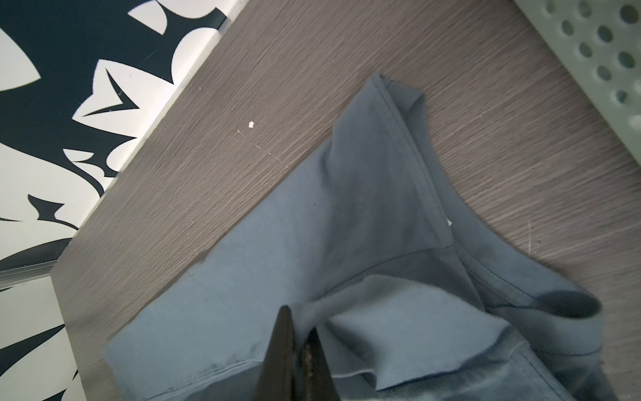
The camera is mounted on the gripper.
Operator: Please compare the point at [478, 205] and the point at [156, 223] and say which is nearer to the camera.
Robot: The point at [478, 205] is the nearer one.
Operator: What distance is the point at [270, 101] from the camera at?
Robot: The camera is 24.1 cm from the point at [270, 101].
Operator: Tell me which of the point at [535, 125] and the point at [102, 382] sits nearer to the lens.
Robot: The point at [535, 125] is nearer the lens.
